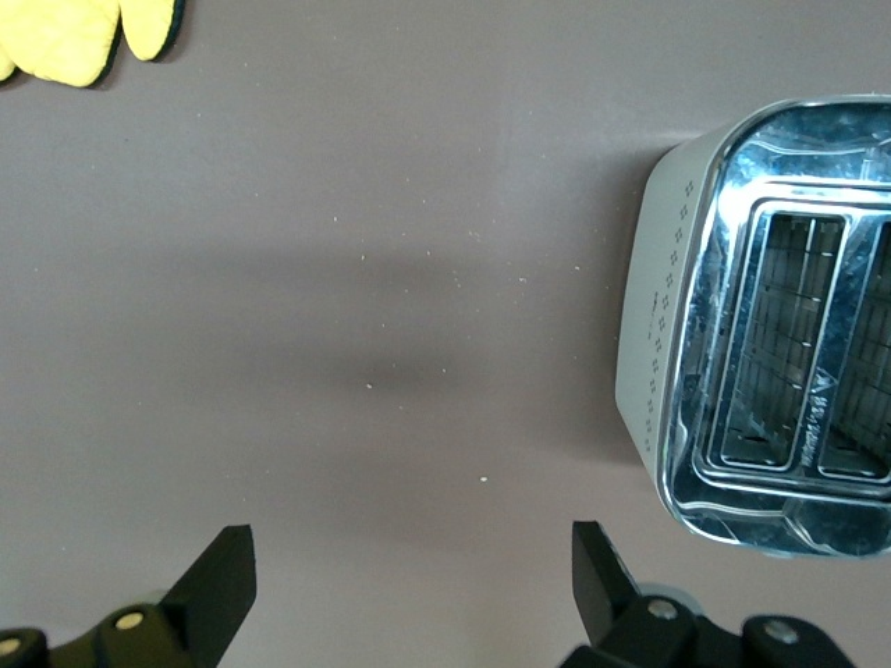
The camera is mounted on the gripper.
(1) What's the straight-line gap from fingertip to the toaster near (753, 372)?
Options: 42.0 cm | 29.5 cm
Solution: 29.5 cm
